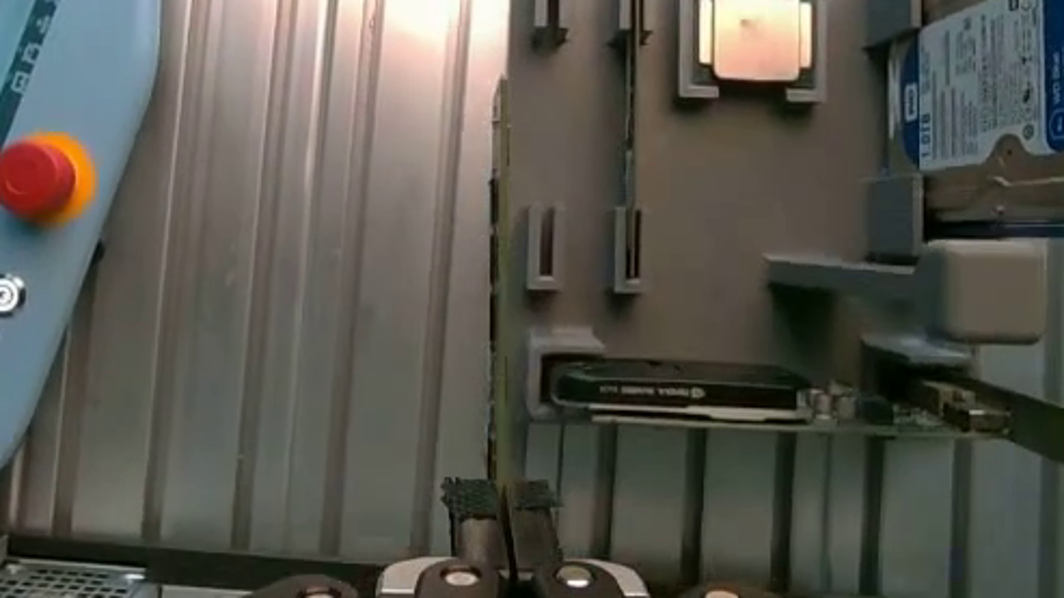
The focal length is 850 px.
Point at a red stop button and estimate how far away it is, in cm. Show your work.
Pixel: (33, 171)
Opposite edges: (0, 156), (68, 202)
Span in pixels = √((68 - 0)² + (202 - 156)²) = 82 px
True span ≈ 3.1 cm
Depth = focal length · true span / span in pixels = 850 · 3.1 / 82 = 32.1 cm
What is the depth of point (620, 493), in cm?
37.5
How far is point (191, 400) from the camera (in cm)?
37.7
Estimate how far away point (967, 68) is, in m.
0.316
